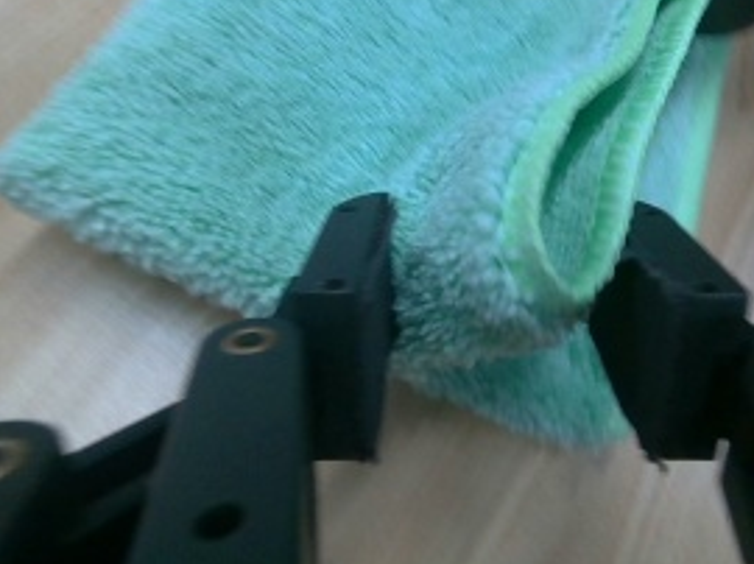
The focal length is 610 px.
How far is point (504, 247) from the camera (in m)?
0.09
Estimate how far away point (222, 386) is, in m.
0.07
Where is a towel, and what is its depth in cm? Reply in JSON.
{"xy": [420, 60], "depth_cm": 14.1}
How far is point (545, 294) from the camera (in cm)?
8.7
